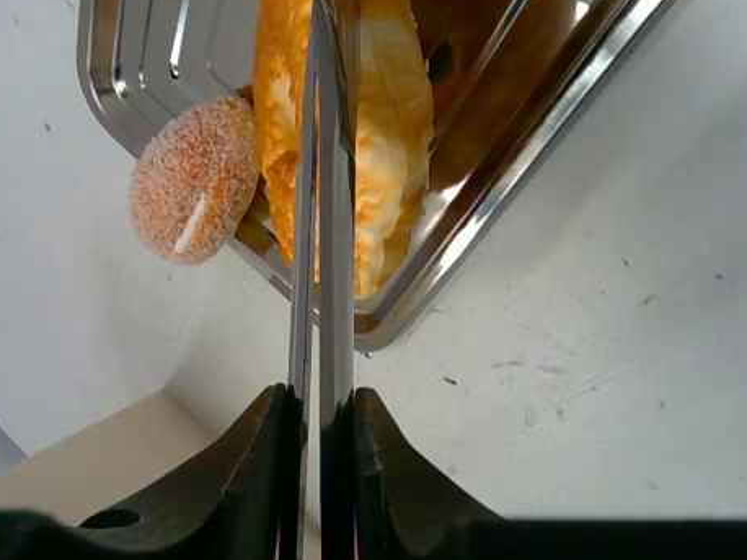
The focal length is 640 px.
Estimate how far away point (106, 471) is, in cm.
48.0
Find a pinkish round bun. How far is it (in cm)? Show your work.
Position in the image: (193, 185)
Endpoints: (194, 108), (194, 263)
Size in the image = 263 - 108 = 155 px
True size ≈ 8.2 cm
Distance = focal length * true size / size in the image = 640 * 8.2 / 155 = 33.9 cm
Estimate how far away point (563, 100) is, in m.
0.243
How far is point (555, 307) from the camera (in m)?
0.296
